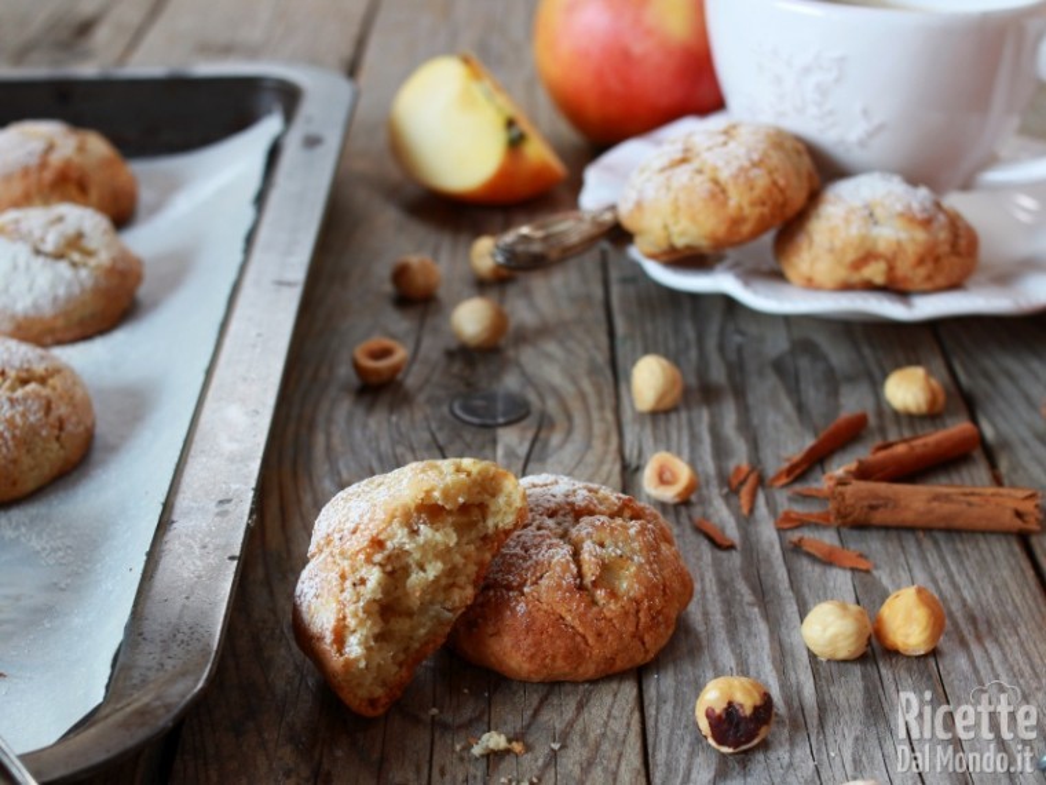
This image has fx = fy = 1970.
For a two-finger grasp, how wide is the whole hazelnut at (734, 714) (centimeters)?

1.5

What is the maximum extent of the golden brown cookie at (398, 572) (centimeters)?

5.3

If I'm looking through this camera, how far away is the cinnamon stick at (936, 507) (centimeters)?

45.7

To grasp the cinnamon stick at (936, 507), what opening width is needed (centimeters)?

1.0

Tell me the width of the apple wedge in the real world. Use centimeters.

3.9

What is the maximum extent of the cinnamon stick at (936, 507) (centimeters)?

4.9

